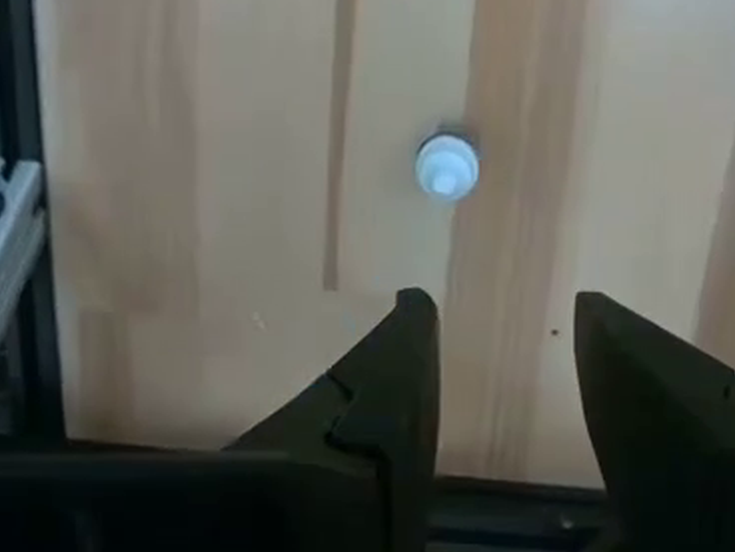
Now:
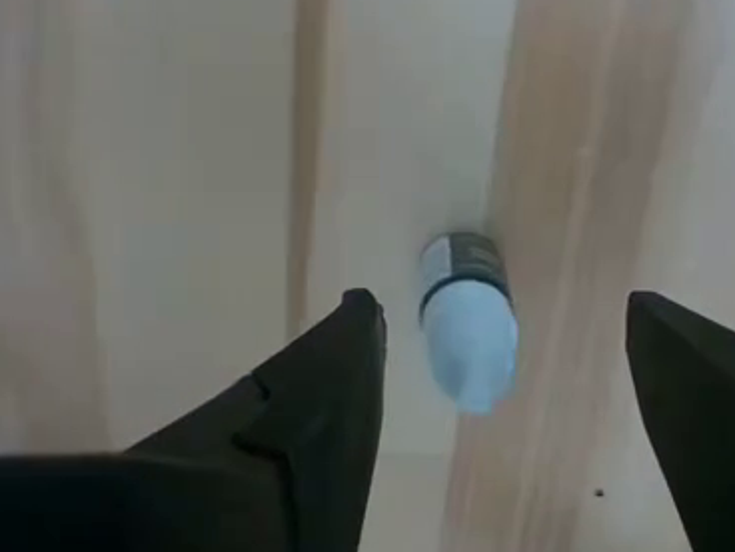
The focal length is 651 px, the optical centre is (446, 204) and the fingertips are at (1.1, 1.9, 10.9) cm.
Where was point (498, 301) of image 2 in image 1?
[470, 154]
